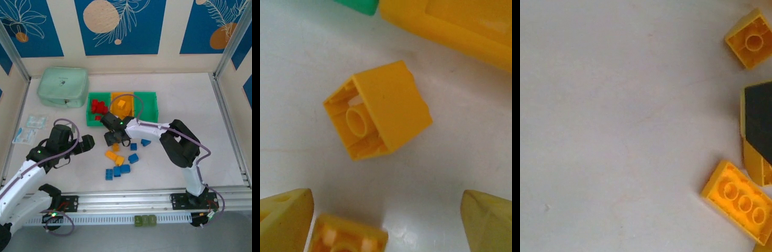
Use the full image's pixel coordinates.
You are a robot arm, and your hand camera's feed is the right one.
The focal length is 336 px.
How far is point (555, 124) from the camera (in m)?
0.20
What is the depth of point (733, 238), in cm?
25.0
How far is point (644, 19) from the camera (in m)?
0.23
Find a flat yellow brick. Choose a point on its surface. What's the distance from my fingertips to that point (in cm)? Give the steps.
Where the fingertips would meet: pixel (672, 234), depth ≈ 9.4 cm
Flat yellow brick: pixel (740, 198), depth ≈ 24.2 cm
Forward = object depth - fingertip depth = 24.2 - 9.4 = 14.8 cm
Right of the fingertips ≈ 5.1 cm
Down from the fingertips ≈ 2.9 cm
Total distance = √(forward² + right² + down²) = √(14.8² + 5.1² + 2.9²) = 15.9 cm
